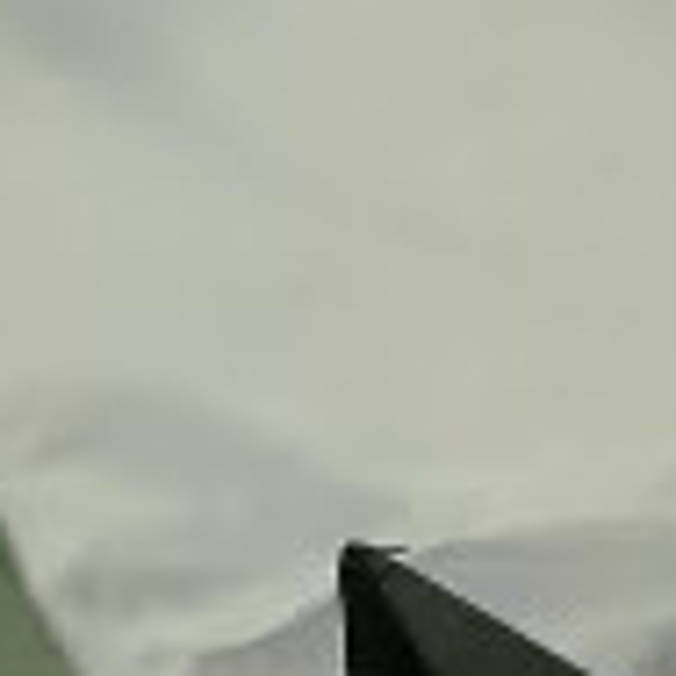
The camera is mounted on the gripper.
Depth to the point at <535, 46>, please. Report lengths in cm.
25.2 cm
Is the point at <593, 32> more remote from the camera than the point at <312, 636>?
no
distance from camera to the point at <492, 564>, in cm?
33.4 cm
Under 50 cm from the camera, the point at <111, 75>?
yes
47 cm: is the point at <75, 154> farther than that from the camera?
no
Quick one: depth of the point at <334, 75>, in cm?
23.8 cm
